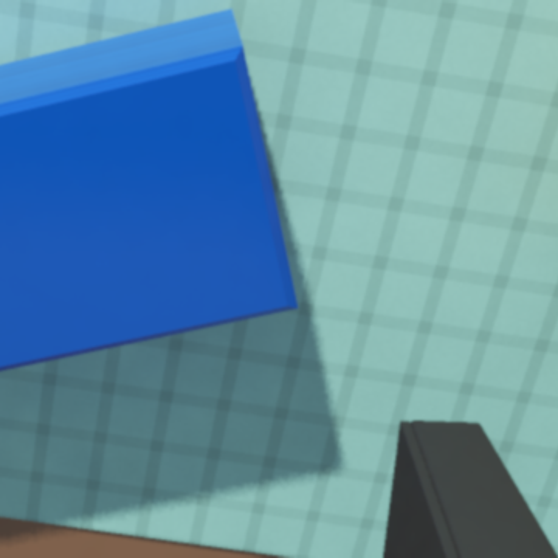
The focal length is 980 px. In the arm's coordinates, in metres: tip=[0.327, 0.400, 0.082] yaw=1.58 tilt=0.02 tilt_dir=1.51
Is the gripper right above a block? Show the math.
Block: pixel (25, 211)
Spot straight below the gripper: (99, 279)
Offset right in the image ≈ -0.007 m
Offset up in the image ≈ 0.025 m
Image right, in the arm's axes = (cos(yaw), sin(yaw)) = (cos(1.58), sin(1.58)) = (-0.009, 1.000)
Image up, in the arm's axes = (-sin(yaw), cos(yaw)) = (-1.000, -0.009)
Move = offset right × image right + offset up × image up = -0.007 × (-0.009, 1.000) + 0.025 × (-1.000, -0.009) = (-0.025, -0.007) m
New position = tip + move = (0.327, 0.400) + (-0.025, -0.007) = (0.302, 0.393) m
Distance to move = √((-0.025)² + (-0.007)²) = 0.026 m
Lined up (within 0.02 m)? 0.026 ≥ 0.02, so no
